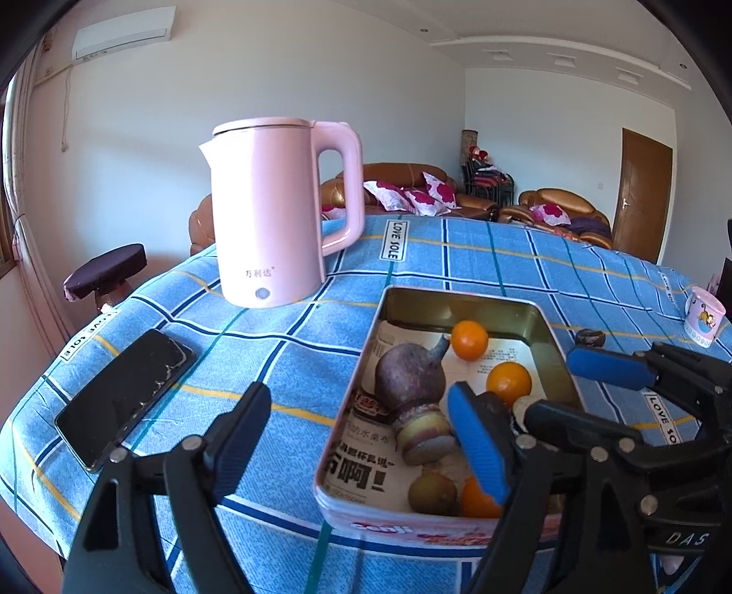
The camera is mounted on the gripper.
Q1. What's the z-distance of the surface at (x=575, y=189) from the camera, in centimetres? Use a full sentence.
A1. The surface at (x=575, y=189) has a depth from the camera of 277.5 centimetres.

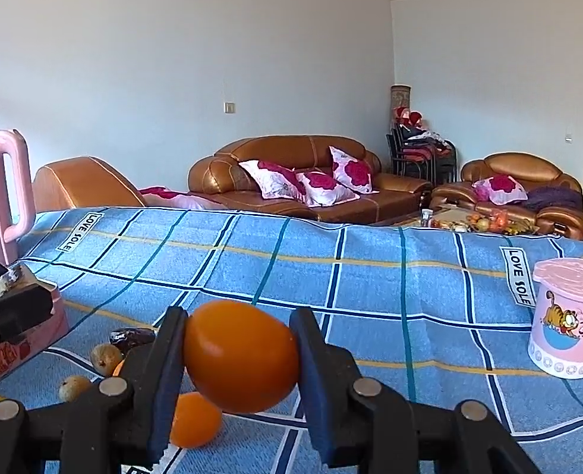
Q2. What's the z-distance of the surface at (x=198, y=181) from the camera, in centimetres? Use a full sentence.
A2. The surface at (x=198, y=181) has a depth from the camera of 258.1 centimetres.

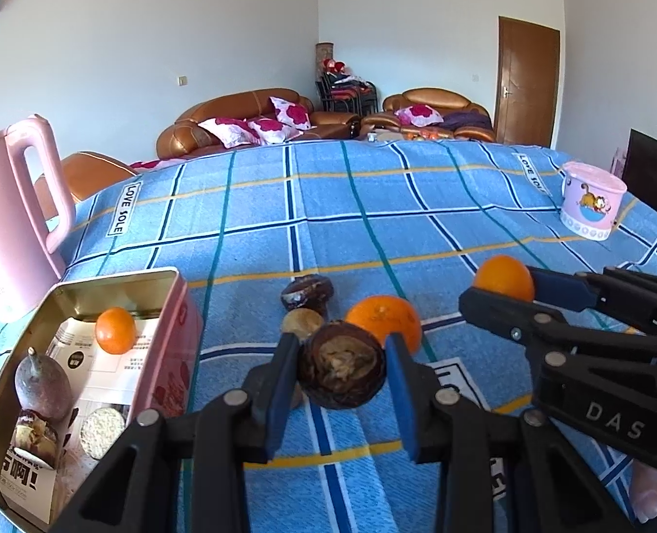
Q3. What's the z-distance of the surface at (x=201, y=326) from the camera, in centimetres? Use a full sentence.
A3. The surface at (x=201, y=326) has a depth from the camera of 20.5 centimetres.

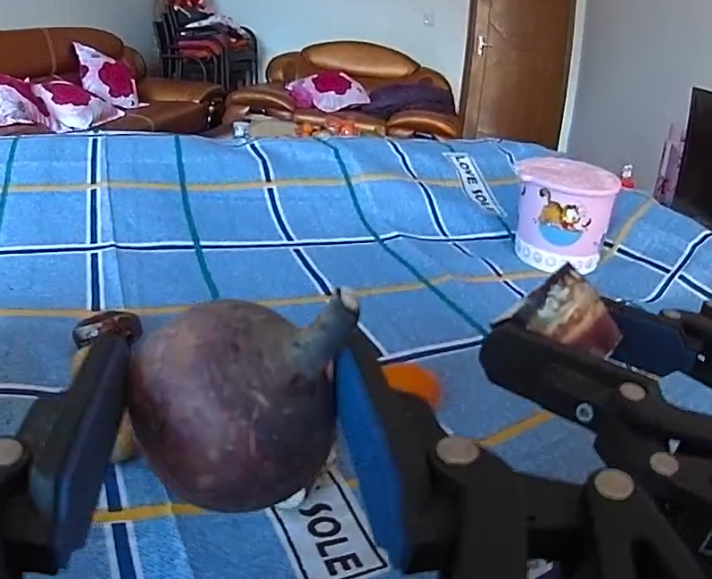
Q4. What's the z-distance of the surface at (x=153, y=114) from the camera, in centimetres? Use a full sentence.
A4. The surface at (x=153, y=114) has a depth from the camera of 277.7 centimetres.

